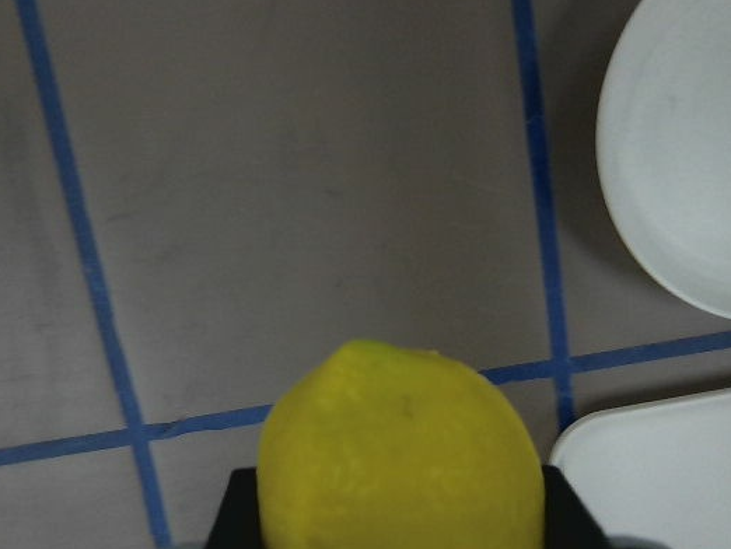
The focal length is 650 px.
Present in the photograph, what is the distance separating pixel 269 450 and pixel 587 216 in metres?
0.26

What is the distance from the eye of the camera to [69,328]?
1.120 feet

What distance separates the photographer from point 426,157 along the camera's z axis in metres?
0.33

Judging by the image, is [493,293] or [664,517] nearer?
[493,293]

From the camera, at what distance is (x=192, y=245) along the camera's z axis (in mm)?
336

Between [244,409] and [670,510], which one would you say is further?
[670,510]

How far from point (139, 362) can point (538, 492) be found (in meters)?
0.26

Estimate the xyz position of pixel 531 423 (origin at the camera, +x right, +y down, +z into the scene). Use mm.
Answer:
(94, 84, 372)

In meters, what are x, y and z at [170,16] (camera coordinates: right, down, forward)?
(-0.094, -0.125, 0.310)

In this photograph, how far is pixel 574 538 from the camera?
123 millimetres

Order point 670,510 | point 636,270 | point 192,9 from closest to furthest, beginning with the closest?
point 192,9 → point 636,270 → point 670,510

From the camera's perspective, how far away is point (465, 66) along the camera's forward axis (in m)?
0.33

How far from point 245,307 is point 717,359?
264mm

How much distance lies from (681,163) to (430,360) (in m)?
0.26

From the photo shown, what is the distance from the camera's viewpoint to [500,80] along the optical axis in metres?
0.33

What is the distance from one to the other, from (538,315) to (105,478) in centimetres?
25.6

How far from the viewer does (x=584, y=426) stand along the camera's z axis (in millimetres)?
370

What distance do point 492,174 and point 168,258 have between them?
0.17 metres

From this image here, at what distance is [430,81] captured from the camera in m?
0.33

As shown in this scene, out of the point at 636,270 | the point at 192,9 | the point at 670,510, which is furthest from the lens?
the point at 670,510

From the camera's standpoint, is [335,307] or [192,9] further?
[335,307]

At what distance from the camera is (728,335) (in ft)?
1.21

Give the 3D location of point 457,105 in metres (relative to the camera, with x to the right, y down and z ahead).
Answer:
(0.046, -0.085, 0.329)
